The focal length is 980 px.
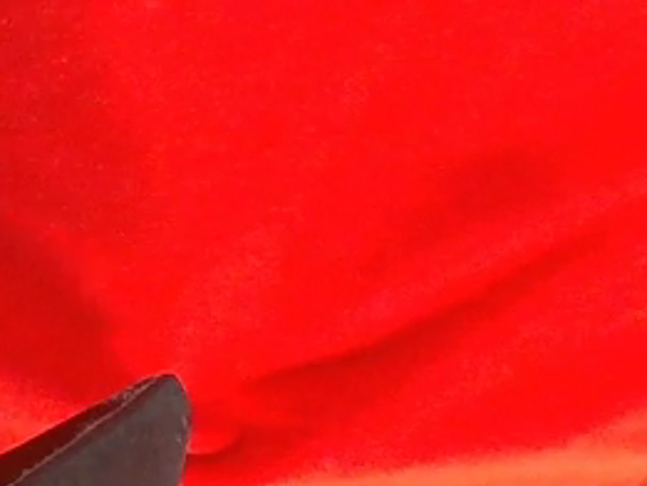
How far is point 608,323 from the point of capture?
172 mm

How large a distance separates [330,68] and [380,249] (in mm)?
31

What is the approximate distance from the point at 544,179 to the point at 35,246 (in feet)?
0.27

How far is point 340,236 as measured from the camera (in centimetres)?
16.0

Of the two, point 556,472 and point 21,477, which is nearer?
point 21,477

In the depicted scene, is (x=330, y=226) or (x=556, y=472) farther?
(x=556, y=472)

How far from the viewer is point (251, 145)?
0.15 metres

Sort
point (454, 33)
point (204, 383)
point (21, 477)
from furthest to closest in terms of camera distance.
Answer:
point (204, 383)
point (454, 33)
point (21, 477)

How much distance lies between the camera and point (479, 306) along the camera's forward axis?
0.551 feet

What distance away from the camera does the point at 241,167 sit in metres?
0.15

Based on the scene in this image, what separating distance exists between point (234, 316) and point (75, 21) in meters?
0.05

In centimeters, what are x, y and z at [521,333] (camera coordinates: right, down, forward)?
(3.6, 1.6, 17.2)

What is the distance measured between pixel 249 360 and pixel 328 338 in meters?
0.01

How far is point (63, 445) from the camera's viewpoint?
0.381 ft

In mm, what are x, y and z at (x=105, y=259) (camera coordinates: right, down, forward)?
(-33, 3, 158)

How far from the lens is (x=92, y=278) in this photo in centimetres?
16.0

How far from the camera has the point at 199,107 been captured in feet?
0.49

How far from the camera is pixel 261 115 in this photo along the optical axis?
0.15 m

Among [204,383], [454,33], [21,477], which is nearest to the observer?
[21,477]

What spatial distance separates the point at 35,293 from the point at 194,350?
0.03m

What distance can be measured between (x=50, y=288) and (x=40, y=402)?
0.071 feet

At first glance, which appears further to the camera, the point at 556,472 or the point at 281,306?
the point at 556,472

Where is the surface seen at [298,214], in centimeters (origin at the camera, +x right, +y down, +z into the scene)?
(-0.4, -0.4, 15.8)
